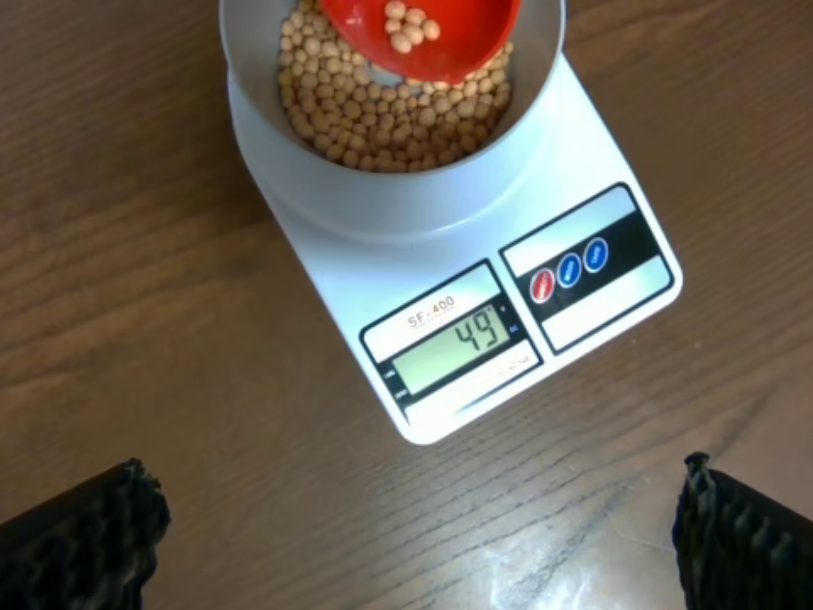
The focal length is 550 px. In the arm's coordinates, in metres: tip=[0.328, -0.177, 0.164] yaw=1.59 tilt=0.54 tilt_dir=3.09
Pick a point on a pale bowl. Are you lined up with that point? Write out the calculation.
Pale bowl: at (383, 202)
Where the gripper would land: (404, 410)
Gap right in the image ≈ -0.009 m
Gap up in the image ≈ 0.084 m
Image right, in the arm's axes = (cos(yaw), sin(yaw)) = (cos(1.59), sin(1.59)) = (-0.019, 1.000)
Image up, in the arm's axes = (-sin(yaw), cos(yaw)) = (-1.000, -0.019)
Move = gap right × image right + gap up × image up = -0.009 × (-0.019, 1.000) + 0.084 × (-1.000, -0.019) = (-0.084, -0.011) m
Goal = tip + move = (0.328, -0.177) + (-0.084, -0.011) = (0.244, -0.188) m
Distance to move = √((-0.084)² + (-0.011)²) = 0.085 m
Lined up (within 0.02 m)? 0.085 ≥ 0.02, so no
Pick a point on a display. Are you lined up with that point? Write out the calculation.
Display: at (459, 346)
Where the gripper would land: (404, 410)
Gap right in the image ≈ 0.025 m
Gap up in the image ≈ 0.030 m
Image right, in the arm's axes = (cos(yaw), sin(yaw)) = (cos(1.59), sin(1.59)) = (-0.019, 1.000)
Image up, in the arm's axes = (-sin(yaw), cos(yaw)) = (-1.000, -0.019)
Move = gap right × image right + gap up × image up = 0.025 × (-0.019, 1.000) + 0.030 × (-1.000, -0.019) = (-0.030, 0.024) m
Goal = tip + move = (0.328, -0.177) + (-0.030, 0.024) = (0.298, -0.153) m
Distance to move = √((-0.030)² + 0.024²) = 0.038 m
Lined up (within 0.02 m)? 0.038 ≥ 0.02, so no
